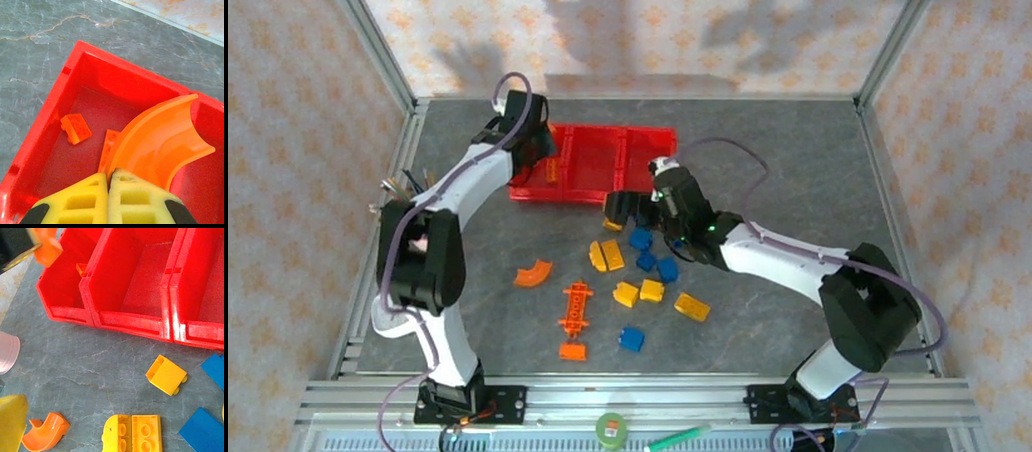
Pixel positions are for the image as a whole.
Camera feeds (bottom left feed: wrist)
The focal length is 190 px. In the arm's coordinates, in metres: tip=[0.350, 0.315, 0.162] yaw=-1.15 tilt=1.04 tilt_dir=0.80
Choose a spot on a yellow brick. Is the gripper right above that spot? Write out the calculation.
Yellow brick: at (133, 431)
Going straight down, the gripper lands at: (189, 416)
Error right in the image ≈ -0.070 m
Error up in the image ≈ -0.012 m
Image right, in the arm's axes = (cos(yaw), sin(yaw)) = (cos(-1.15), sin(-1.15)) = (0.408, -0.913)
Image up, in the arm's axes = (-sin(yaw), cos(yaw)) = (0.913, 0.408)
Move = error right × image right + error up × image up = -0.070 × (0.408, -0.913) + (-0.012) × (0.913, 0.408) = (-0.040, 0.059) m
Goal = tip + move = (0.350, 0.315) + (-0.040, 0.059) = (0.310, 0.374) m
Distance to move = √((-0.040)² + 0.059²) = 0.071 m
Lined up (within 0.02 m)? 0.071 ≥ 0.02, so no
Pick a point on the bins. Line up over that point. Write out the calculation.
Bins: at (173, 282)
Going straight down, the gripper lands at: (189, 416)
Error right in the image ≈ 0.016 m (as if seen from straight overhead; perspective puts the point's pixel left of the landing spot)
Error up in the image ≈ 0.112 m
Image right, in the arm's axes = (cos(yaw), sin(yaw)) = (cos(-1.15), sin(-1.15)) = (0.408, -0.913)
Image up, in the arm's axes = (-sin(yaw), cos(yaw)) = (0.913, 0.408)
Move = error right × image right + error up × image up = 0.016 × (0.408, -0.913) + 0.112 × (0.913, 0.408) = (0.109, 0.031) m
Goal = tip + move = (0.350, 0.315) + (0.109, 0.031) = (0.459, 0.346) m
Distance to move = √(0.109² + 0.031²) = 0.113 m
Already lined up (within 0.02 m)? 0.113 ≥ 0.02, so no
